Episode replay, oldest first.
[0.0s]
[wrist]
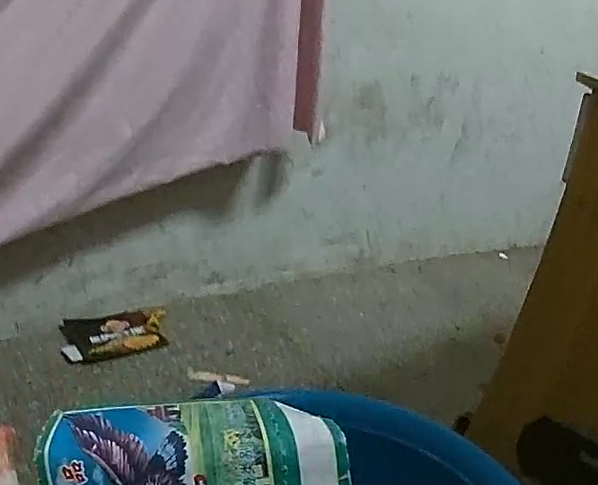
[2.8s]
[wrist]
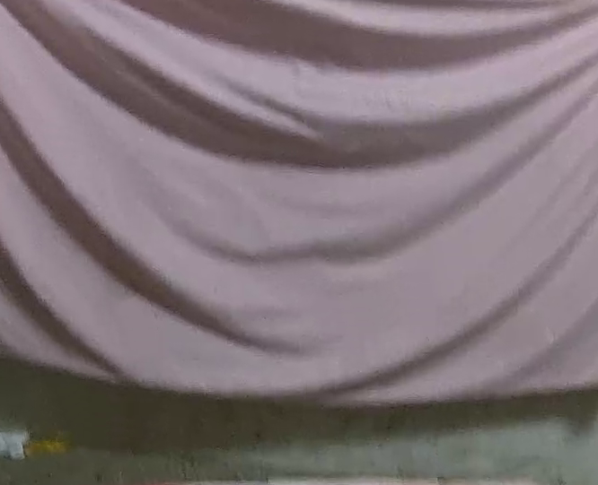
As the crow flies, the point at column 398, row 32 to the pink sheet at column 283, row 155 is 0.34m.
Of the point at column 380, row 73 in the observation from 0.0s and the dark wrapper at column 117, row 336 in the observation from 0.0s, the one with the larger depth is the point at column 380, row 73 in the observation from 0.0s.
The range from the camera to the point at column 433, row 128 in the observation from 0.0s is 1.54m.
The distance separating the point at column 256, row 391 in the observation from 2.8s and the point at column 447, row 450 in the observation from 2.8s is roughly 0.52m.
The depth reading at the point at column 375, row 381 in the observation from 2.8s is 1.06m.
